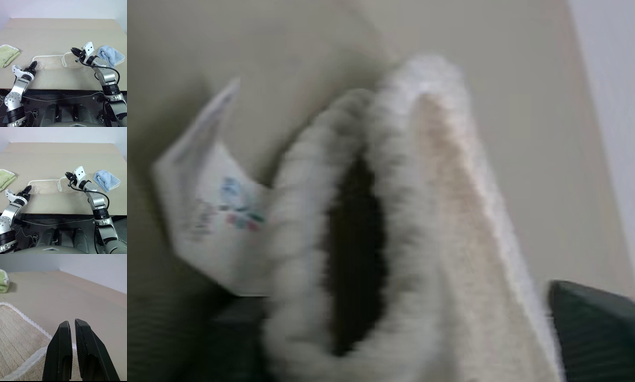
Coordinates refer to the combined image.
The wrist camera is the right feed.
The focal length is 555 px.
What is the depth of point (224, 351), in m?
0.075
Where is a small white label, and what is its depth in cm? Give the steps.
Location: (213, 202)
Endpoints: (194, 121), (241, 295)
Span in pixels = √((241 − 194)² + (295 − 121)²) = 180 px
True span ≈ 2.7 cm
Distance = focal length × true span ÷ span in pixels = 555 × 2.7 ÷ 180 = 8.3 cm
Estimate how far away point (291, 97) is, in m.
0.105
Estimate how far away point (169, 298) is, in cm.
7.8
